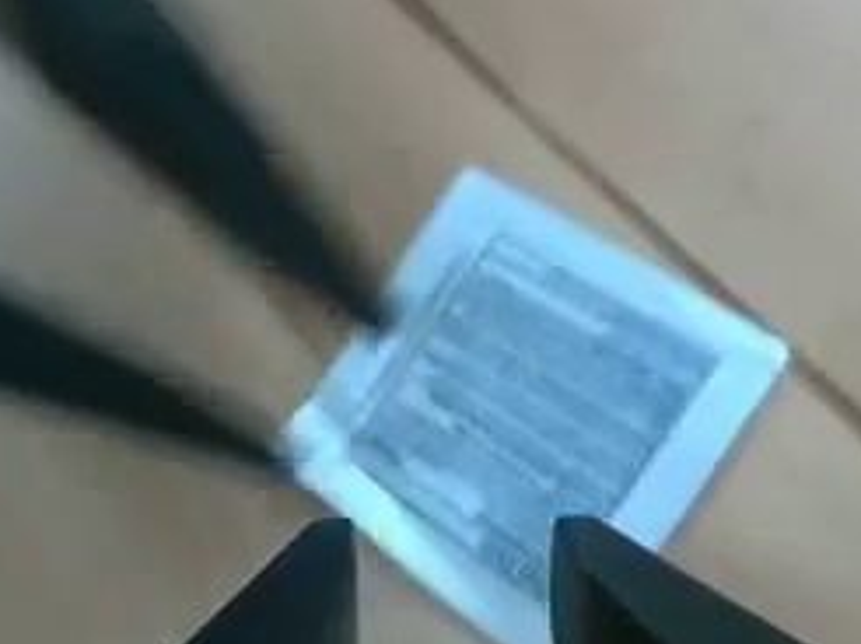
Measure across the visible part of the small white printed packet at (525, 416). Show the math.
Actual size ≈ 5.0 cm
Edge pixels: (420, 580), (631, 255)
Size in the image = √((631 - 420)² + (580 - 255)²) = 387 px
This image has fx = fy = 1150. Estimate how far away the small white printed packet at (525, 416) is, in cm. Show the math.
Depth = focal length · actual size / size in the image = 1150 · 5.0 / 387 = 14.9 cm
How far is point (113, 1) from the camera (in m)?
0.109
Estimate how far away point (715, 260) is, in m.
0.142
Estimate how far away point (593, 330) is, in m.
0.146
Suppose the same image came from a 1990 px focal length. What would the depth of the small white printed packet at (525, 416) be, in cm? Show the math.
Depth = focal length · actual size / size in the image = 1990 · 5.0 / 387 = 25.7 cm
